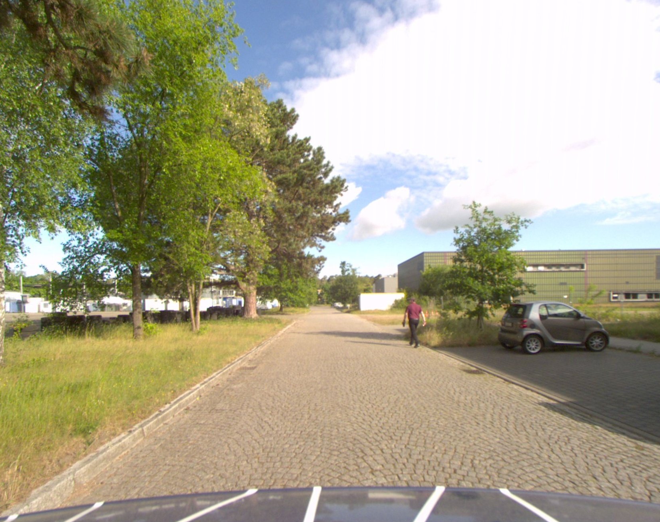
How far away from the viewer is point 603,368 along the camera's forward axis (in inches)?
343

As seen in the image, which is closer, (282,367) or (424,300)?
(282,367)

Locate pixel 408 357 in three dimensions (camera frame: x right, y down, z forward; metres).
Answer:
(2.41, 2.99, 11.11)

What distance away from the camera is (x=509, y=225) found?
14.2 meters

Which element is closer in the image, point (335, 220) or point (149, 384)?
point (149, 384)

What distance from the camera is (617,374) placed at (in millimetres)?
8110

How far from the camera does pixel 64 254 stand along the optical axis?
13.0 metres

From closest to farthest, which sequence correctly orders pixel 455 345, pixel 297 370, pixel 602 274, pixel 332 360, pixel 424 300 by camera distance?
pixel 297 370
pixel 332 360
pixel 455 345
pixel 424 300
pixel 602 274

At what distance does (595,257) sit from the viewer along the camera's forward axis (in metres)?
67.4

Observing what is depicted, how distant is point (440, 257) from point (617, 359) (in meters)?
58.1

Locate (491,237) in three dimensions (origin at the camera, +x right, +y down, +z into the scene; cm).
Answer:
(643, -88, 1505)

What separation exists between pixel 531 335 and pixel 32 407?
11516mm

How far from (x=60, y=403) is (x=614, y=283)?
82.7 metres

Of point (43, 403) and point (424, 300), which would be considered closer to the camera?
point (43, 403)

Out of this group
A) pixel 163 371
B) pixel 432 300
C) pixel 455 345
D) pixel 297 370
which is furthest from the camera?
pixel 432 300

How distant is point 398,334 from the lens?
61.6 ft

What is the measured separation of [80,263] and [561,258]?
74.2m

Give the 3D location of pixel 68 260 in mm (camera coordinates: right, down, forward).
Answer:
(-9760, -11, 13353)

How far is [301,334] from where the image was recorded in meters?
18.9

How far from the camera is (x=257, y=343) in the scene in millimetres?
13462

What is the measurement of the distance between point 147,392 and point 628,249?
8365 cm

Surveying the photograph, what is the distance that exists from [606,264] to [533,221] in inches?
2649

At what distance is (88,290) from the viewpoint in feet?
43.2
